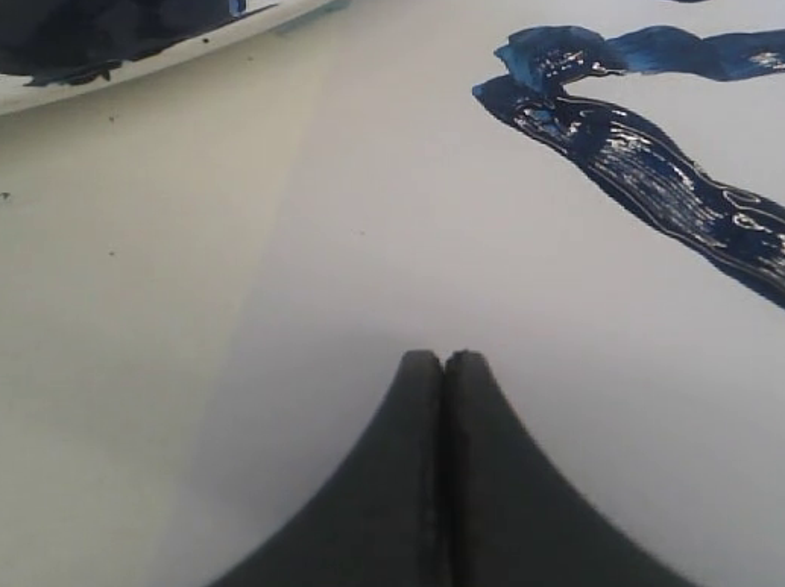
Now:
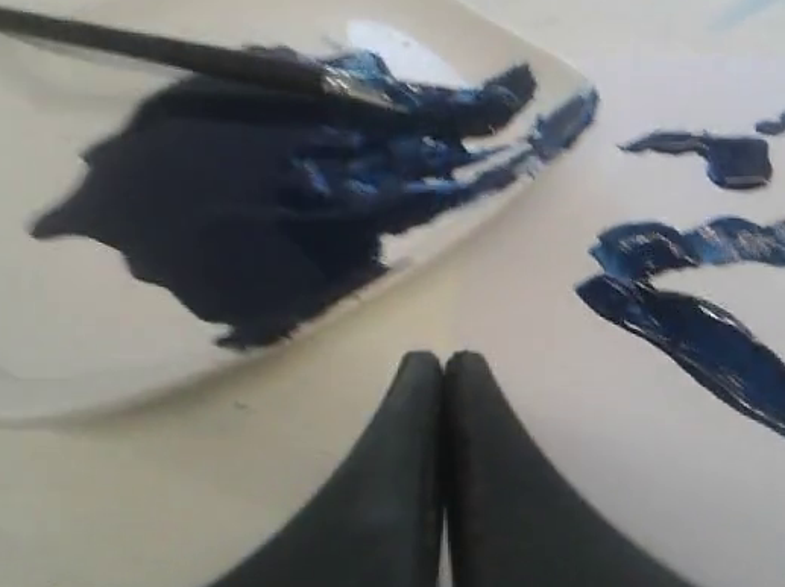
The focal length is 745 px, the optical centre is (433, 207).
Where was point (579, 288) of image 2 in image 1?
[476, 88]
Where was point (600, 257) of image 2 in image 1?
[507, 57]
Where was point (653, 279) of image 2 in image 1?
[568, 85]
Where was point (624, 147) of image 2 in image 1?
out of view
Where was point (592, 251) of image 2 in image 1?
[499, 51]
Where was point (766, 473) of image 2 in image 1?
[677, 294]
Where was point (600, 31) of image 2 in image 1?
out of view
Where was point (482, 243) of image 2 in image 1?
[366, 35]
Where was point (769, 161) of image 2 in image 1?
out of view
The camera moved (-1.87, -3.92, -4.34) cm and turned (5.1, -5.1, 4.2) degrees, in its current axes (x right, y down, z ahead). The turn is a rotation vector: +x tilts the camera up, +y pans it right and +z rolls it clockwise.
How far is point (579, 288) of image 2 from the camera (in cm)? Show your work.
Same point in image 1: (476, 88)
Lens distortion: small
With the camera's turn undone = (476, 88) rotated by (-5.1, 5.1, -4.2) degrees = (536, 149)
Parallax in y = 149 − 288 = -139 px
Pixels from centre = 149 − 207 = -58 px
Depth = (focal length × move down − pixels from centre × move ahead) / parallax = (745 × (-3.92) − (-58) × (-4.34)) / (-139) = (-2920.4 − 251.72) / (-139) = -3172.12 / (-139) = 22.8 cm
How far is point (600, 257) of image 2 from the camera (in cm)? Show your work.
Same point in image 1: (507, 57)
Lens distortion: small
With the camera's turn undone = (507, 57) rotated by (-5.1, 5.1, -4.2) degrees = (564, 116)
Parallax in y = 116 − 257 = -141 px
Pixels from centre = 116 − 207 = -91 px
Depth = (focal length × move down − pixels from centre × move ahead) / parallax = (745 × (-3.92) − (-91) × (-4.34)) / (-141) = (-2920.4 − 394.94) / (-141) = -3315.34 / (-141) = 23.5 cm
